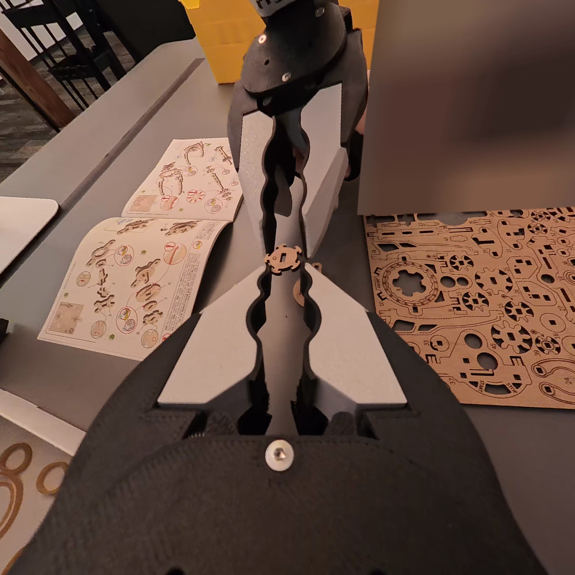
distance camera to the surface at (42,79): 202.2 centimeters
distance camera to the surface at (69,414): 17.8 centimeters
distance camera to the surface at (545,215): 19.7 centimeters
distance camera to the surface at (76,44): 131.2 centimeters
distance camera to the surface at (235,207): 25.7 centimeters
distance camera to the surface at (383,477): 4.7 centimeters
